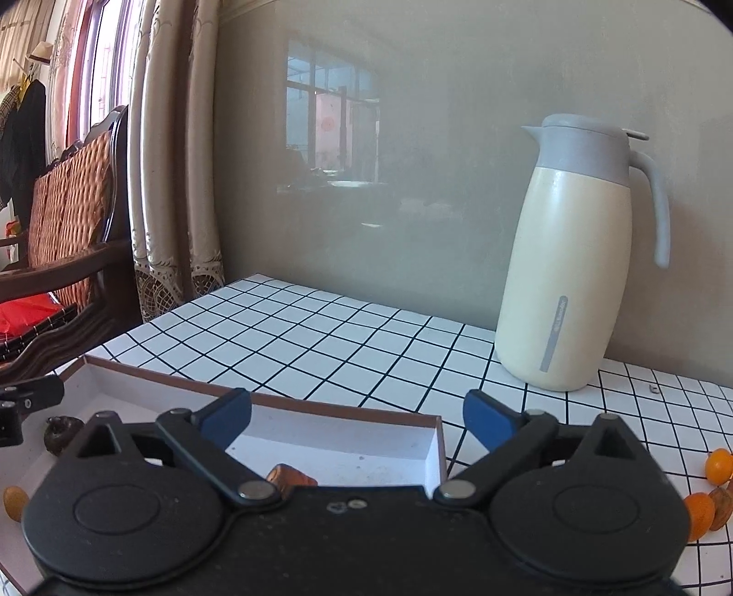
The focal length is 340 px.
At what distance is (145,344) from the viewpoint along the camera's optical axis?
0.378m

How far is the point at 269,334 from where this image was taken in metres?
0.419

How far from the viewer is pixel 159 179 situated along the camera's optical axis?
0.512 m

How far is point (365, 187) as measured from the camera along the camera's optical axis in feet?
1.595

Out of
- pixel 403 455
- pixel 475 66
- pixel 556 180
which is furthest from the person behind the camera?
pixel 475 66

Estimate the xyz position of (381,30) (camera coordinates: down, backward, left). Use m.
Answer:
(-0.419, -0.378, -0.035)

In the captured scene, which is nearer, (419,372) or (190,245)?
(419,372)

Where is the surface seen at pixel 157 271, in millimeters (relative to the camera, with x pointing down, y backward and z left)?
(-78, -567, 381)

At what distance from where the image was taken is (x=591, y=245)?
253 mm

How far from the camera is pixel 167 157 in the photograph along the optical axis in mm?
509

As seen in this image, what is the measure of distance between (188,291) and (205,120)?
33.7 cm

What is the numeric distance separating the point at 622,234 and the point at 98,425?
0.380 meters

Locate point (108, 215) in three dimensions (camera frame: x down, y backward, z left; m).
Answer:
(-0.225, -0.614, 0.580)

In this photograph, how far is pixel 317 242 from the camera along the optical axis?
22.03 inches

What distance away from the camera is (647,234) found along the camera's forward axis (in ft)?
1.019

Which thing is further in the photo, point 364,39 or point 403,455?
point 364,39

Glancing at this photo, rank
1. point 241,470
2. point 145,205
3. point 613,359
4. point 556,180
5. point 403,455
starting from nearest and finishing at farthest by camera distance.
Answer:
point 241,470, point 403,455, point 556,180, point 613,359, point 145,205

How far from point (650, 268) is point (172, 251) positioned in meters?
0.781

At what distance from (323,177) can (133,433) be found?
50.4 centimetres

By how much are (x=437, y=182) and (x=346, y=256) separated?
188 mm

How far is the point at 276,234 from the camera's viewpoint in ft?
1.955

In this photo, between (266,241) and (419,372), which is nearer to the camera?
(419,372)

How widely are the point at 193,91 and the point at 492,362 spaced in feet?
2.133
